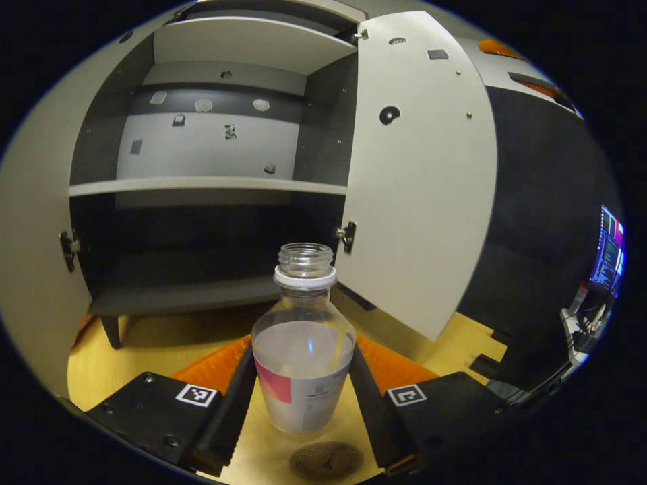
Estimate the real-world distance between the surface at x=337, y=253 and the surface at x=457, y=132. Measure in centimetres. Roughly 30.9 centimetres in a straight line.
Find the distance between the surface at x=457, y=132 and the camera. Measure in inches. It's 7.7 inches away.
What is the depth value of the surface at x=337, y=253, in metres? 0.405 metres, roughly.
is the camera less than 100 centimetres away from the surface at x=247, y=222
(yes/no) yes
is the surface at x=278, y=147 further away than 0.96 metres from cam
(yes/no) no
